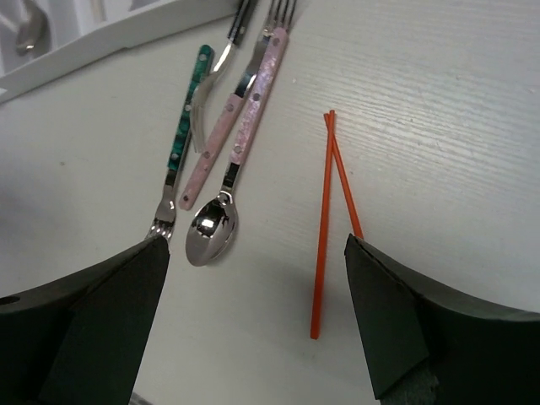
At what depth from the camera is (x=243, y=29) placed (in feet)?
0.916

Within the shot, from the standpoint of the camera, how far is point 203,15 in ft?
0.926

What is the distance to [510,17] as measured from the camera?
22.1cm

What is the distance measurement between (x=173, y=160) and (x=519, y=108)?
0.897 feet

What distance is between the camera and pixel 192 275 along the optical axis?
0.319 meters

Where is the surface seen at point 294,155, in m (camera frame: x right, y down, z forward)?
(0.020, -0.043, 0.277)

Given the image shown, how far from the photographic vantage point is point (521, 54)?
0.723 feet

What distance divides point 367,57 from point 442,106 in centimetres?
6.7

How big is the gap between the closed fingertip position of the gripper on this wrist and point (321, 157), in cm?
14.2

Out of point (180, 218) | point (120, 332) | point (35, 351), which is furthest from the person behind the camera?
point (180, 218)

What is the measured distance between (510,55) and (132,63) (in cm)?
32.1

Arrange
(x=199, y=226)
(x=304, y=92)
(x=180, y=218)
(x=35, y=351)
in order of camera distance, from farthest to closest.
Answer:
(x=180, y=218) > (x=199, y=226) > (x=304, y=92) > (x=35, y=351)

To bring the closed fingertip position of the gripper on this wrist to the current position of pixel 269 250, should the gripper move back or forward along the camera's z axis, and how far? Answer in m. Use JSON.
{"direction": "forward", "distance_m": 0.141}

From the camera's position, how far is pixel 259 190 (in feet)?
0.951

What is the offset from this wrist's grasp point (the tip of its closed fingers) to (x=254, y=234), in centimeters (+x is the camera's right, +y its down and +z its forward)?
(-0.8, 0.7, 14.5)

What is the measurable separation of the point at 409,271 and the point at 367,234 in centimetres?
16.4

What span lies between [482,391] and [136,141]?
33.7 cm

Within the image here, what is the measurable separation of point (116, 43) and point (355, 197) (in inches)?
10.53

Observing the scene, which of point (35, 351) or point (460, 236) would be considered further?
point (460, 236)

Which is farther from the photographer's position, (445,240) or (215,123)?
(215,123)

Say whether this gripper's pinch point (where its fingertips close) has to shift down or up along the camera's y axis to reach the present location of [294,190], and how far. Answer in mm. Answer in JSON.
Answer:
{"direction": "up", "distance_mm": 31}

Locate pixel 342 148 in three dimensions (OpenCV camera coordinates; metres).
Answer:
(0.058, -0.047, 0.264)

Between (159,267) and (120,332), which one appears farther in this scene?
(159,267)

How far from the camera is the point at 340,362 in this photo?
0.902 ft

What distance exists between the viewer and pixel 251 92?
283 millimetres

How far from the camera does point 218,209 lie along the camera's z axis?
0.947ft

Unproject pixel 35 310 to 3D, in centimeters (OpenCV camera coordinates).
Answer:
(-4.8, 2.1, 6.7)
